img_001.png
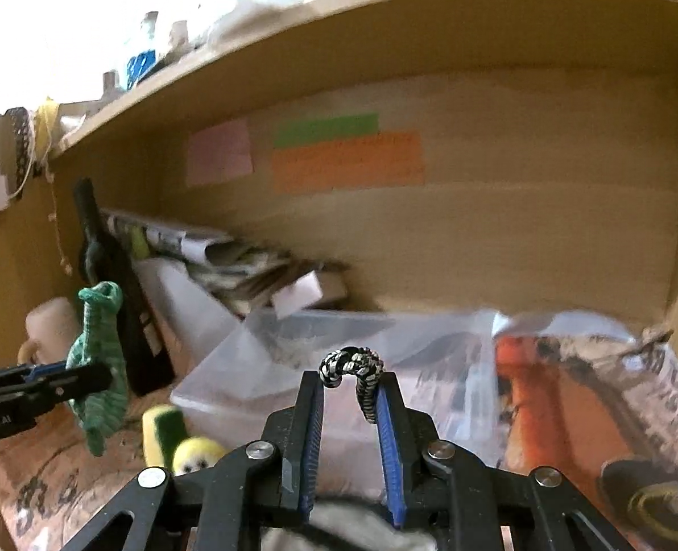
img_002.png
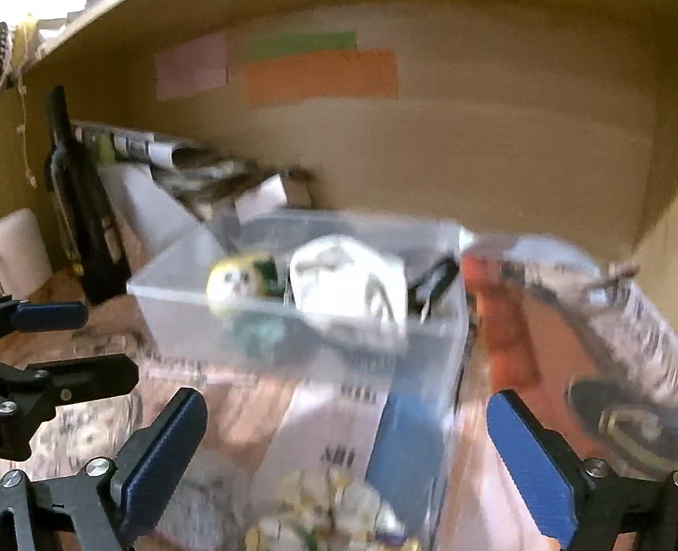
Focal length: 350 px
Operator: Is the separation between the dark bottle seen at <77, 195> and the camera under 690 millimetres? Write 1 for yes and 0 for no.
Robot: 1
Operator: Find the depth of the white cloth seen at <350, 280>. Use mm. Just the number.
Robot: 234
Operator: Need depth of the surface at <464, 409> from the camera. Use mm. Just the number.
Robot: 224
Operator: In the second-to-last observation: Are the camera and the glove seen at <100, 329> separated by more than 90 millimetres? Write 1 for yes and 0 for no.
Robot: 1
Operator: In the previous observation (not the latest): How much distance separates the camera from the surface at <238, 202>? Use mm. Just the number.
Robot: 509
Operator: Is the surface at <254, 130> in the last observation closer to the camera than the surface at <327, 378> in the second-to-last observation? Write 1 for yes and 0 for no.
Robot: 0
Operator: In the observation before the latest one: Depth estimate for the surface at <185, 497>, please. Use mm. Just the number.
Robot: 61
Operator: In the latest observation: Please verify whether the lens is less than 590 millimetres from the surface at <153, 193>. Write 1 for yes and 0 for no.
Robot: 1
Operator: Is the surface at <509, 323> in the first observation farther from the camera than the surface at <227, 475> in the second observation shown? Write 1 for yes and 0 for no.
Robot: 1
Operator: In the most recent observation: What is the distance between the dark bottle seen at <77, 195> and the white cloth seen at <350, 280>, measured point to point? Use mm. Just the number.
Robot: 347
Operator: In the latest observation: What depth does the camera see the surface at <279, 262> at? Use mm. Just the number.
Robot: 400
